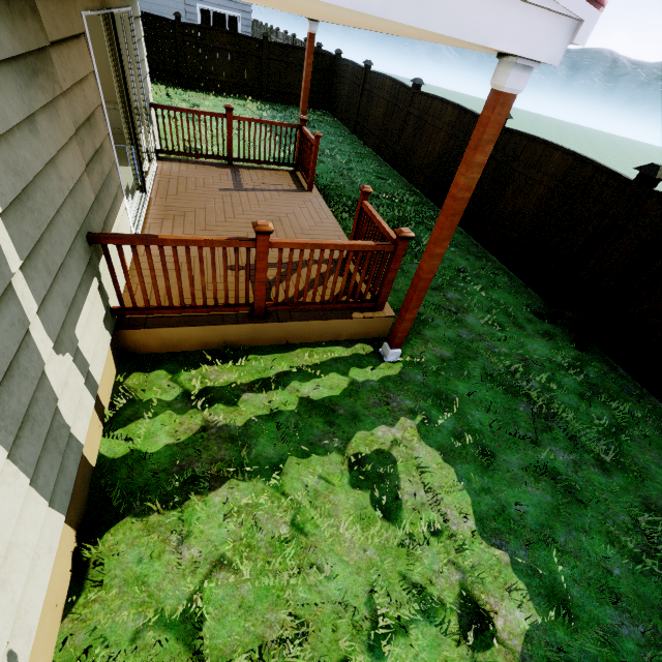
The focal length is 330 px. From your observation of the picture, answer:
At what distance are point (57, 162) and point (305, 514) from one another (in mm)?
3003

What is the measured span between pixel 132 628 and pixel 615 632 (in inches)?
127

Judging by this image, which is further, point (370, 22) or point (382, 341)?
point (382, 341)

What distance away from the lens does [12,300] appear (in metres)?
1.60

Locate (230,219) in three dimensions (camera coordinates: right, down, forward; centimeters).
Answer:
(-155, -170, 507)

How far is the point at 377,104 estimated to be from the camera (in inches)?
430

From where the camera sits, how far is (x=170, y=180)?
5.73 m

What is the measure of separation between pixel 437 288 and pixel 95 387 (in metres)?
4.69

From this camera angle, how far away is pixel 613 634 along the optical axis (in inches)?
91.9

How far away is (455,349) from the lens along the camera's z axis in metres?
4.35

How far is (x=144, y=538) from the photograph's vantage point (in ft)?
7.40

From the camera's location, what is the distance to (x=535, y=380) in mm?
4184

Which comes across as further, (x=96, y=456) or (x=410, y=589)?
(x=96, y=456)

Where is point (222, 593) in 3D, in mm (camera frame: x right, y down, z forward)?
(-692, 1679, 2119)

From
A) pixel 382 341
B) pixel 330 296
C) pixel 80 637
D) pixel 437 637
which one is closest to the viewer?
pixel 80 637

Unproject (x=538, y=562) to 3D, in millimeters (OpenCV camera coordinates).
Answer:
(1630, 1817, 2602)

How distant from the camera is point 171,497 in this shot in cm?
247

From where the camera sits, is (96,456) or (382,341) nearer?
(96,456)

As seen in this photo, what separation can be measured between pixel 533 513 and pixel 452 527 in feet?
2.65

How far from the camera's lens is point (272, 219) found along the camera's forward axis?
534cm

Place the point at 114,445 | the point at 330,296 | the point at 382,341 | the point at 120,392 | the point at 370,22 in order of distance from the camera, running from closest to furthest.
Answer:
the point at 370,22 < the point at 114,445 < the point at 120,392 < the point at 330,296 < the point at 382,341

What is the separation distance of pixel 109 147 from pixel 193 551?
3730 millimetres

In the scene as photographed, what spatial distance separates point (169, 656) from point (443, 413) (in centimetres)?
284
